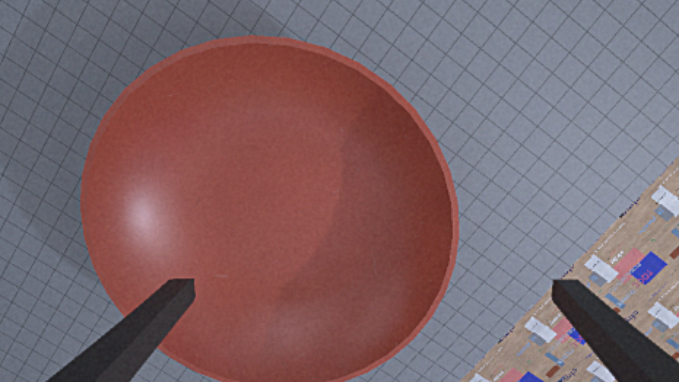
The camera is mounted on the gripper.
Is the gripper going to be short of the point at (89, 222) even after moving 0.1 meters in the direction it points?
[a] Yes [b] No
b
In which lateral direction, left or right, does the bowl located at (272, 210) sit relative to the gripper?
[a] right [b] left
b
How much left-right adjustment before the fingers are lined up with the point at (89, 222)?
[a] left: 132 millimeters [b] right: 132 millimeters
a
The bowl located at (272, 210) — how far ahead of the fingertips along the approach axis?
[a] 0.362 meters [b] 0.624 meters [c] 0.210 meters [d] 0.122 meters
d
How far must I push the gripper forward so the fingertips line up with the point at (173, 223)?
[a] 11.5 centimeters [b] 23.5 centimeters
a
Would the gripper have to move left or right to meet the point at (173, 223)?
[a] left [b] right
a
